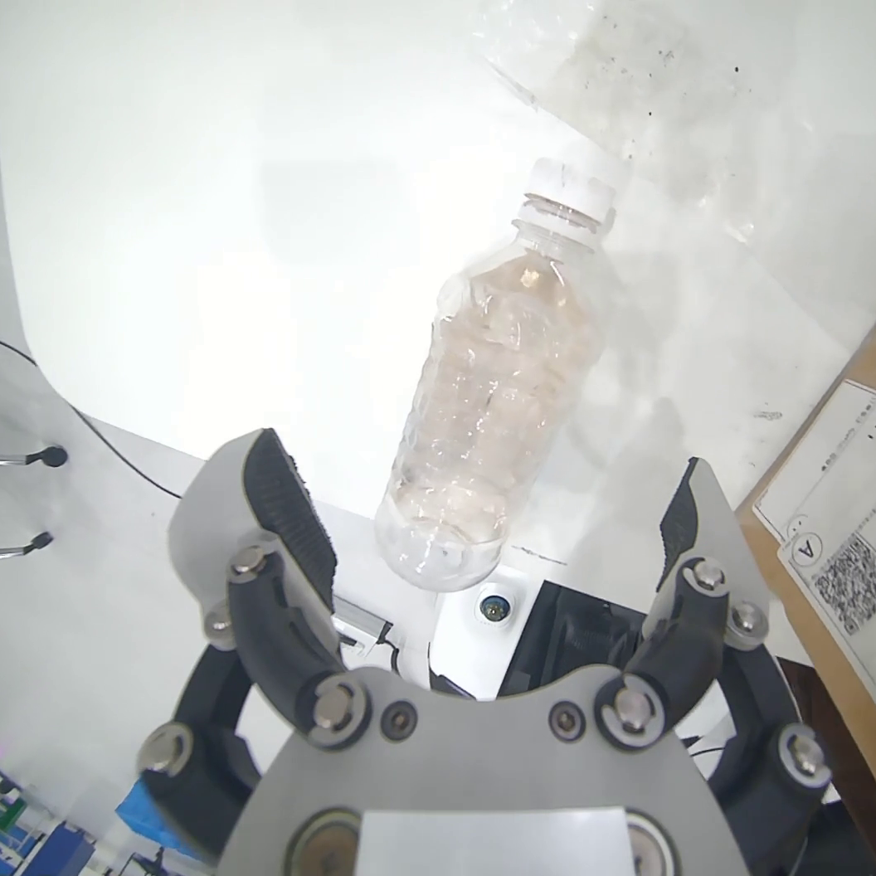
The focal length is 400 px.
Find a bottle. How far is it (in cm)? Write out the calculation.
Position in the image: (515, 347)
Endpoints: (398, 573), (589, 178)
Span in pixels = sqrt((589 - 398)^2 + (573 - 178)^2) = 439 px
Real span ≈ 17.3 cm
Depth = focal length * real span / span in pixels = 400 * 17.3 / 439 = 15.8 cm
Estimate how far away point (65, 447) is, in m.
1.120
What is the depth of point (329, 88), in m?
0.154
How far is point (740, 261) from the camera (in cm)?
16.3
